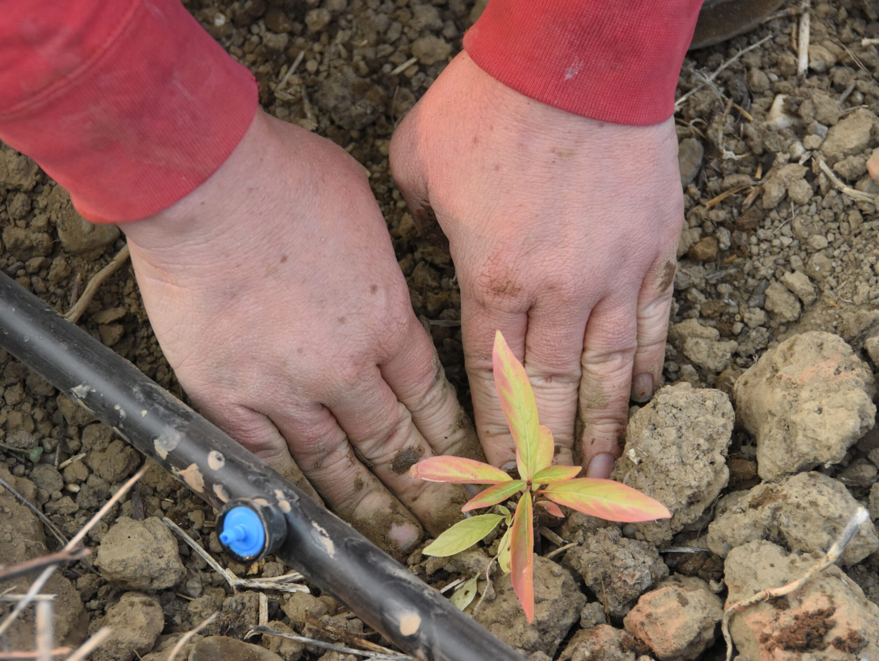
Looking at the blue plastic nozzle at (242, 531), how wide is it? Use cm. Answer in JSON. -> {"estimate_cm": 2}
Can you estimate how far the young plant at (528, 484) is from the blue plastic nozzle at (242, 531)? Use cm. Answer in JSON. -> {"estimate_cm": 11}
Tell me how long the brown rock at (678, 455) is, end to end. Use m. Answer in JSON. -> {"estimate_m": 0.06}
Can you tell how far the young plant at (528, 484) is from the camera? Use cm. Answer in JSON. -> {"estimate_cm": 41}
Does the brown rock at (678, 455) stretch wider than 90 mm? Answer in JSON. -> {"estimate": false}
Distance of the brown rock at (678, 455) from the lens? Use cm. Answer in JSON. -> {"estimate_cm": 44}
